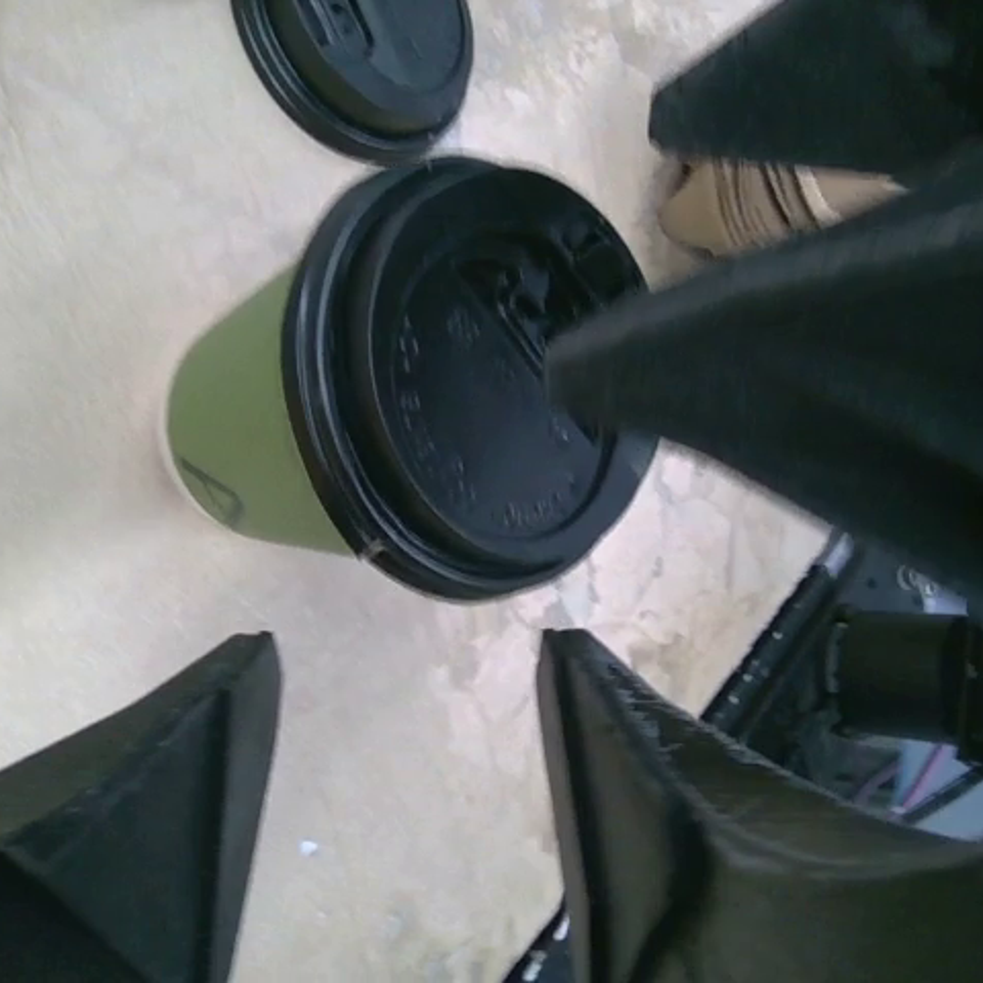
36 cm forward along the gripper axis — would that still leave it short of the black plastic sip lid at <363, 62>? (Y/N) N
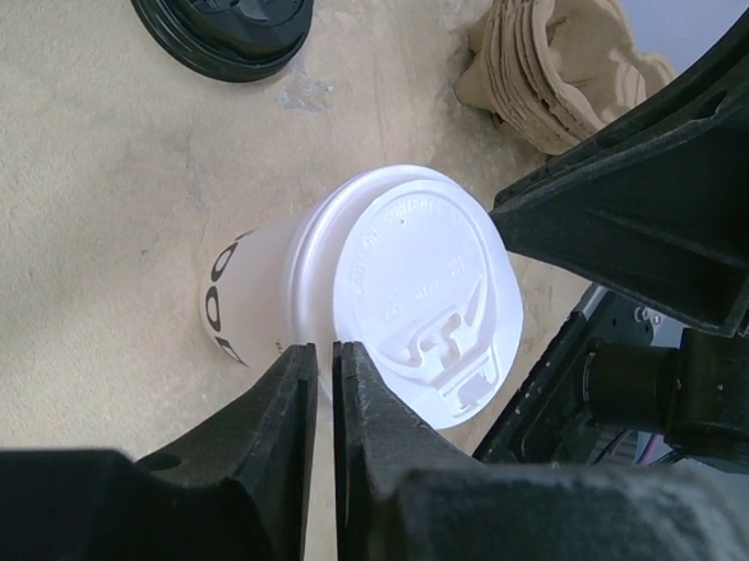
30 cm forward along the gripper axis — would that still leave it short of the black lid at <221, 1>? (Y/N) N
